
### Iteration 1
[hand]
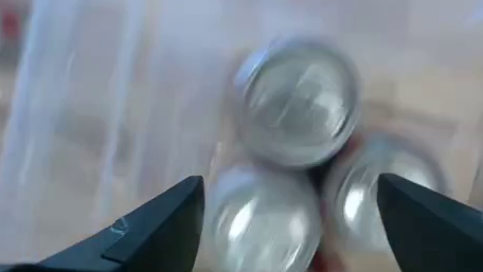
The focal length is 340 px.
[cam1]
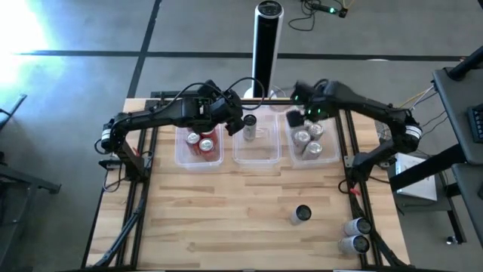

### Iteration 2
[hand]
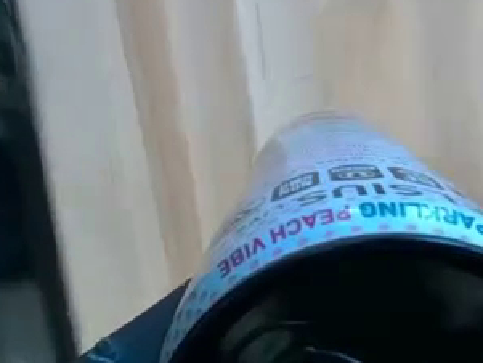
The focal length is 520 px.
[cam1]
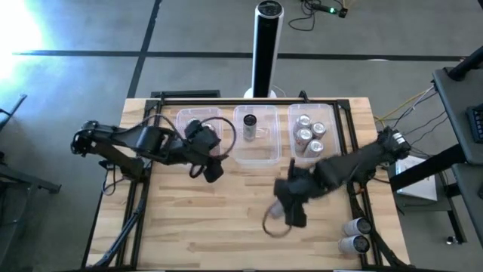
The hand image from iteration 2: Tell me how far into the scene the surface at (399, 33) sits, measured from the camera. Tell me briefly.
Around 286 mm.

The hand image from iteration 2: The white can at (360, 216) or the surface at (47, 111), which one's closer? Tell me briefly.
The white can at (360, 216), I think.


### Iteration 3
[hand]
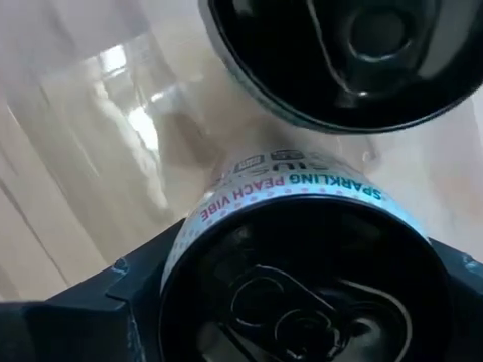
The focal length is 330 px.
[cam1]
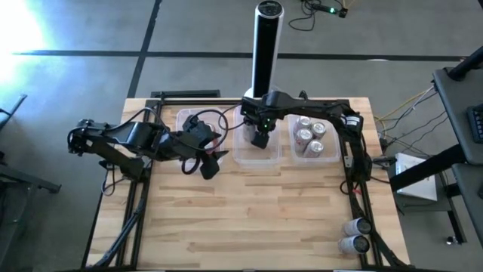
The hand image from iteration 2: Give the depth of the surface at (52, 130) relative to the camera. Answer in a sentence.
I'd say 349 mm.

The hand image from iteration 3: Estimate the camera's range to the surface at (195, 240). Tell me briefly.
Somewhere near 67 mm.

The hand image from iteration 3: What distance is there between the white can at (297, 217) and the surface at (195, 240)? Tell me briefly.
Estimated: 21 mm.

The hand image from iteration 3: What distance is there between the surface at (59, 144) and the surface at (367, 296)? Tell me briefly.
Around 208 mm.

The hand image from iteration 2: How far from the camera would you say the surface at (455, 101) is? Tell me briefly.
278 mm.

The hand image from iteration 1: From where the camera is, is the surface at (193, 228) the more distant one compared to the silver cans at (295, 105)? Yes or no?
No.

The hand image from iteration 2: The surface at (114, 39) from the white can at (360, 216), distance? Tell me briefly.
About 293 mm apart.

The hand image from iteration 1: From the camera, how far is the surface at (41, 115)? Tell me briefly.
Maybe 293 mm.

